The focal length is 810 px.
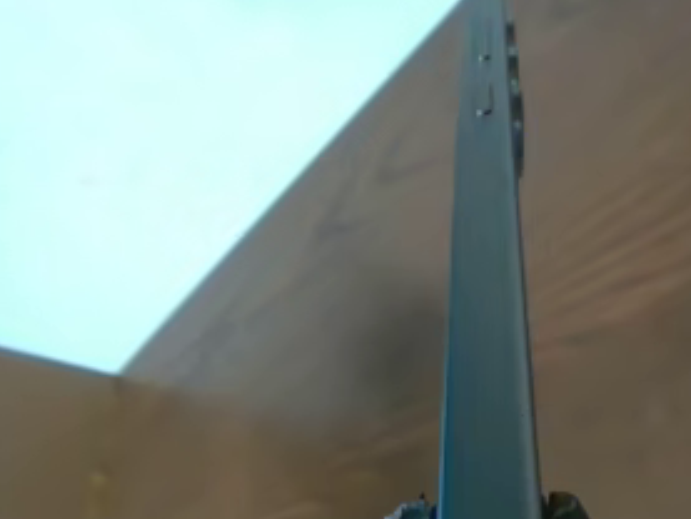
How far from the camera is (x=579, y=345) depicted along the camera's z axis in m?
0.419

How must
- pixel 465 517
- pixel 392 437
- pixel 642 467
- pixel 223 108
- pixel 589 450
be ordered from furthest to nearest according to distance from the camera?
1. pixel 223 108
2. pixel 392 437
3. pixel 589 450
4. pixel 642 467
5. pixel 465 517

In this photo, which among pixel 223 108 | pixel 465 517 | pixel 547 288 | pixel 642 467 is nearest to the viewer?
pixel 465 517

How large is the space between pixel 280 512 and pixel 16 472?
510mm

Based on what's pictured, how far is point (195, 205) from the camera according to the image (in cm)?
85.0

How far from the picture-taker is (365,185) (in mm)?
693

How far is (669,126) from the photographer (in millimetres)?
415

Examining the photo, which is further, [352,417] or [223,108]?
[223,108]

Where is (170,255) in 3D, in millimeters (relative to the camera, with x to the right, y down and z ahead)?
(-182, -3, 913)

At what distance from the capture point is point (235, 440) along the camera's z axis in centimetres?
74.7

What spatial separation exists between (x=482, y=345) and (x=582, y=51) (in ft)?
1.486

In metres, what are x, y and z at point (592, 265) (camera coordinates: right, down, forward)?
(0.137, 0.003, 0.432)

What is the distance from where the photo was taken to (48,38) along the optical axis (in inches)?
27.44

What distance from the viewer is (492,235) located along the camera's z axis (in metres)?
0.107

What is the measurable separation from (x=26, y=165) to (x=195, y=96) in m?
0.190

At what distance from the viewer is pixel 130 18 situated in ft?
2.224

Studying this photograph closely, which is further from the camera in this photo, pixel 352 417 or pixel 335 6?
pixel 335 6

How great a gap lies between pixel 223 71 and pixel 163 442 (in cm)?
41.0

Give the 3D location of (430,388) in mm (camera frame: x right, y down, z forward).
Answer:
(57, 83, 522)

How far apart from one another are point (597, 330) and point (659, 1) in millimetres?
200

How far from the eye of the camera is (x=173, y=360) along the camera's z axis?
953mm

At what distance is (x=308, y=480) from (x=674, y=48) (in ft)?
1.304

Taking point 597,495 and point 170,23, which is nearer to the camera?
point 597,495
